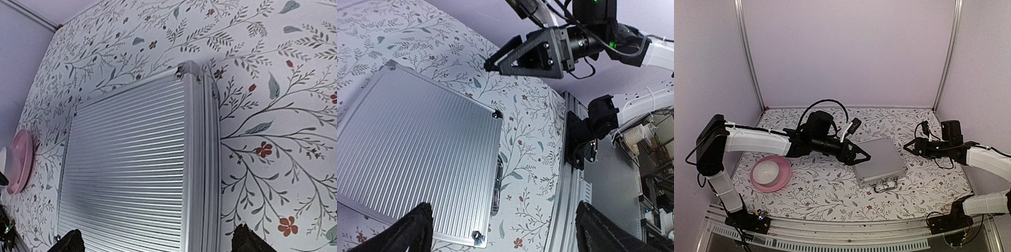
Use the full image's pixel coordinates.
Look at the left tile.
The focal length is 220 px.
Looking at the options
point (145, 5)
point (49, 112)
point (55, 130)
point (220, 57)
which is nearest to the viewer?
point (220, 57)

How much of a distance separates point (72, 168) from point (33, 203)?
0.291 meters

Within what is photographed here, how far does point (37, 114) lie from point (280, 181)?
0.627m

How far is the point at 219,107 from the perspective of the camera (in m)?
0.240

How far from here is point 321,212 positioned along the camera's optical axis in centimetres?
14.7

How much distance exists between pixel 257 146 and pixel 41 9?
2.933 ft

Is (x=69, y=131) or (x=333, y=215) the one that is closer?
(x=333, y=215)

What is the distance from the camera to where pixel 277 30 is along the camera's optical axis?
223 mm

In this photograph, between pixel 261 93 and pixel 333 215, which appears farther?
pixel 261 93

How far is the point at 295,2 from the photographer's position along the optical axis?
0.216m

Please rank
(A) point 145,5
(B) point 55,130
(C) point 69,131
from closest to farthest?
1. (C) point 69,131
2. (A) point 145,5
3. (B) point 55,130

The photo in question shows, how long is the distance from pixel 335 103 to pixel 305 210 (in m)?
0.102

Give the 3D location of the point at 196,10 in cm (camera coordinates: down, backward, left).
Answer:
(-18.2, -31.2, -4.5)

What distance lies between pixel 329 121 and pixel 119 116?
213 millimetres

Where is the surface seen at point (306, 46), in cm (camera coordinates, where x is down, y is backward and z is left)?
(-8.6, -19.7, -15.2)

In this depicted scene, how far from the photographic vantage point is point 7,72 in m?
0.675

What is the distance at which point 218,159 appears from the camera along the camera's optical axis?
0.698ft

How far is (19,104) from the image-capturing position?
0.732 meters

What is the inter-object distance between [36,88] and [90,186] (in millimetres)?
585

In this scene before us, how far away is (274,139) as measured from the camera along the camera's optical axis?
193mm

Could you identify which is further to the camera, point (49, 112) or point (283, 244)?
point (49, 112)

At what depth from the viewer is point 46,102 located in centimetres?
54.5

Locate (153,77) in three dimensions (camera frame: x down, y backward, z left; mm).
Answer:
(-50, -222, 15)
